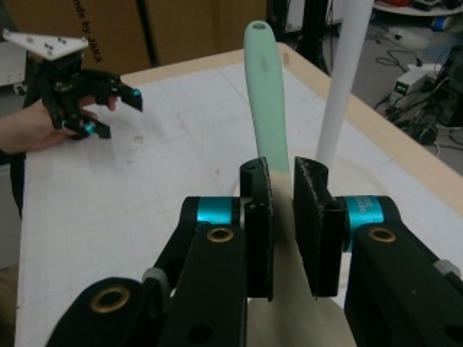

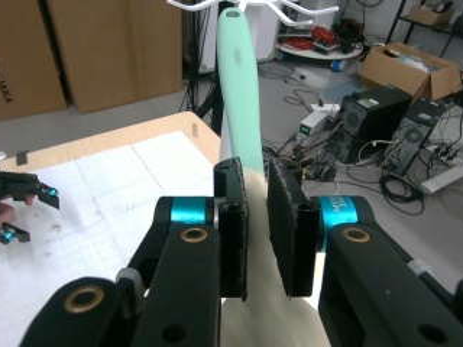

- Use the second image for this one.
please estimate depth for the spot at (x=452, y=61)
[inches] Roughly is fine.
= 100
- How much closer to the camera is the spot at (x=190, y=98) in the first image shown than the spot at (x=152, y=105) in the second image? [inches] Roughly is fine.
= 61
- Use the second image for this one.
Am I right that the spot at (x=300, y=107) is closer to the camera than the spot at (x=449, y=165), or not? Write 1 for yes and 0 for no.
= 0
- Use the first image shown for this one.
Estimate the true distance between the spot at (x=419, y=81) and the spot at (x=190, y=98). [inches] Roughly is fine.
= 59
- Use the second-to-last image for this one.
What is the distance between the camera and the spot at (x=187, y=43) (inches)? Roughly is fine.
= 77
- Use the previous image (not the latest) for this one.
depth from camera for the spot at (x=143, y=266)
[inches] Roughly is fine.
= 14
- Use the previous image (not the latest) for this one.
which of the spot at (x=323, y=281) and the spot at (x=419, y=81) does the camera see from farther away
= spot at (x=419, y=81)
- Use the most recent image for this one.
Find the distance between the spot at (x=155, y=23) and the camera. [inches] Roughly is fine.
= 74
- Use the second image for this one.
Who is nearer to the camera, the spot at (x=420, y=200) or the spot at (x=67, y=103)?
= spot at (x=420, y=200)
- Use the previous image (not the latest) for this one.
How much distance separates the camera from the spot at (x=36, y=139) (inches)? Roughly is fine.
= 19
